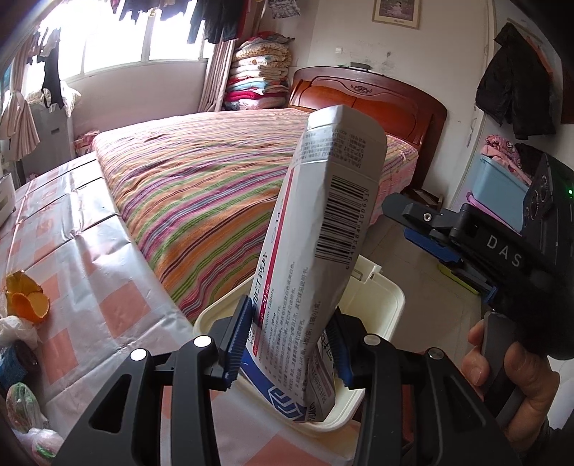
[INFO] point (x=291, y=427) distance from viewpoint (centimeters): 13.0
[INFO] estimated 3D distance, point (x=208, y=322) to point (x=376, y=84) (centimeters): 227.6
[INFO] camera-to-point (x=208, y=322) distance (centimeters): 19.5
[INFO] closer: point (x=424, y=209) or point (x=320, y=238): point (x=320, y=238)
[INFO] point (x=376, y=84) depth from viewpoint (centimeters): 155.1
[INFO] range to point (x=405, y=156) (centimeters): 122.2
